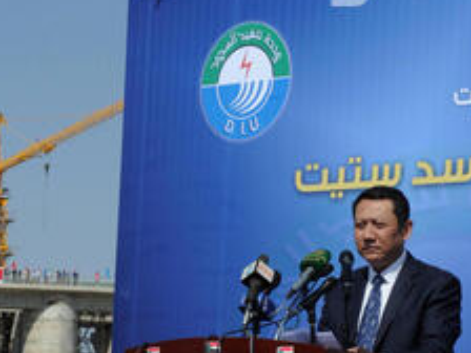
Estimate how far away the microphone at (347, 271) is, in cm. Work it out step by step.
Edges: (346, 249), (346, 292)
Real size across the line of sight ~ 37.0 cm
Apparent size = 292 - 249 = 43 px
Focal length ~ 1660 px
Distance = focal length * real size / apparent size = 1660 * 37.0 / 43 = 1428.4 cm
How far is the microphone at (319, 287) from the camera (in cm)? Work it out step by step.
Edges: (332, 270), (302, 306)
Real size across the line of sight ~ 32.2 cm
Apparent size = sqrt((332 - 302)**2 + (306 - 270)**2) = 47 px
Distance = focal length * real size / apparent size = 1660 * 32.2 / 47 = 1137.3 cm
